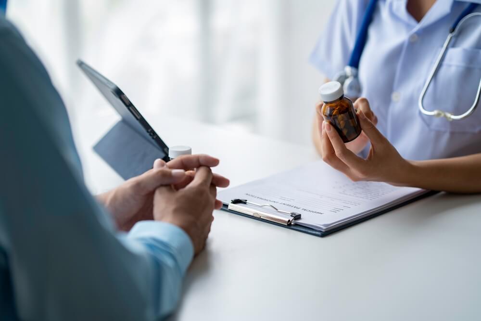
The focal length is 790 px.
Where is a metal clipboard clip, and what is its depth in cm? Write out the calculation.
Location: (263, 214)
Opposite edges: (229, 204), (299, 218)
Apparent span = √((299 − 229)² + (218 − 204)²) = 71 px
Physical span ≈ 9.1 cm
Distance from the camera = focal length × physical span / apparent span = 790 × 9.1 / 71 = 101.3 cm
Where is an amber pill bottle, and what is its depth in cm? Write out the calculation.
Location: (339, 111)
Opposite edges: (325, 83), (353, 139)
Apparent span = √((353 − 325)² + (139 − 83)²) = 63 px
Physical span ≈ 7.8 cm
Distance from the camera = focal length × physical span / apparent span = 790 × 7.8 / 63 = 97.8 cm
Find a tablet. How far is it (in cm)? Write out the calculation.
Location: (124, 108)
Opposite edges: (79, 59), (169, 159)
Apparent span = √((169 − 79)² + (159 − 59)²) = 135 px
Physical span ≈ 18.6 cm
Distance from the camera = focal length × physical span / apparent span = 790 × 18.6 / 135 = 108.8 cm
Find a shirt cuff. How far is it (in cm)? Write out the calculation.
Location: (167, 238)
Opposite edges: (136, 223), (193, 254)
Apparent span = √((193 − 136)² + (254 − 223)²) = 65 px
Physical span ≈ 6.8 cm
Distance from the camera = focal length × physical span / apparent span = 790 × 6.8 / 65 = 82.6 cm
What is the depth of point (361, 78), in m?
1.311
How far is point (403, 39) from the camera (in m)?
1.249
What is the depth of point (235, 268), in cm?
88.3
